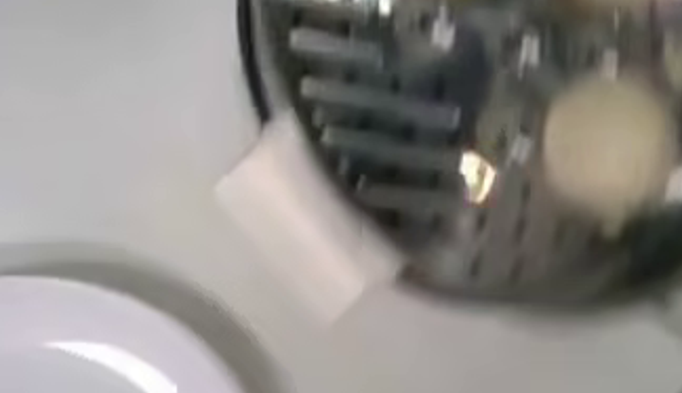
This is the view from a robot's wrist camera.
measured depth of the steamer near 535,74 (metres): 0.40
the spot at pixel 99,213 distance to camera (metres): 0.47
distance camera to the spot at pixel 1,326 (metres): 0.45
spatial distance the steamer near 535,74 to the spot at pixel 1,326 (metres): 0.36
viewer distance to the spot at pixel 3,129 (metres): 0.46
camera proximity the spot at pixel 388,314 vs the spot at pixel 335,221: spot at pixel 335,221
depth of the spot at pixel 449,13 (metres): 0.39
